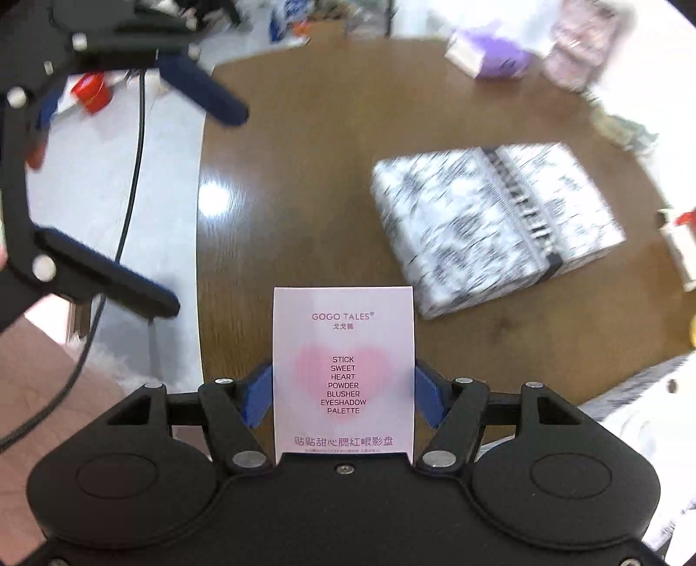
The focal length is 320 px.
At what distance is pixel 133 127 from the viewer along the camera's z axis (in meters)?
1.510

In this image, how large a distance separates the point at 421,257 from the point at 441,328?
0.068m

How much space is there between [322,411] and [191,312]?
1059 millimetres

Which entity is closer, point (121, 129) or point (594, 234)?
point (594, 234)

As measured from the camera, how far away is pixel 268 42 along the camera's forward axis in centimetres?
189.0

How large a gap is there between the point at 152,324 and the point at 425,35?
1.666m

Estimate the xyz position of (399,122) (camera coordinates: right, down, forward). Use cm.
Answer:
(7.6, -22.0, 39.3)

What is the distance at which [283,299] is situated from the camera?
0.138 metres

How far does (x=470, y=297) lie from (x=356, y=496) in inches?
9.78

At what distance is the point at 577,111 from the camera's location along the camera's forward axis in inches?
17.32

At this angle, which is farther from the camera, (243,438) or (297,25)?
(297,25)

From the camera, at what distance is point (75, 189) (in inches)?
52.14

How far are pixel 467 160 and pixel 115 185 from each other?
168.1cm

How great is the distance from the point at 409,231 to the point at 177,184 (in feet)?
4.428

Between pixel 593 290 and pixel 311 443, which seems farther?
pixel 593 290

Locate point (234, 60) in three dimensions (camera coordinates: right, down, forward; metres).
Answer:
(-0.210, -0.435, 0.491)

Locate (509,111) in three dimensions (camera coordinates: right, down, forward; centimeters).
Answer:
(26.8, -27.9, 41.6)

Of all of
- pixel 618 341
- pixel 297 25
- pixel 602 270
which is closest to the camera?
pixel 618 341

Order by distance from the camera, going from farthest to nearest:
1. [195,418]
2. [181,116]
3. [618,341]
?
[181,116] > [618,341] > [195,418]

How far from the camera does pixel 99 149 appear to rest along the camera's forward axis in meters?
1.450

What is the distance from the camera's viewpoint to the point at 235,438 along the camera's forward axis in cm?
6.2

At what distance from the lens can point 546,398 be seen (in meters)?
0.075

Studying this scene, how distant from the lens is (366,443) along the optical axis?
0.127 m
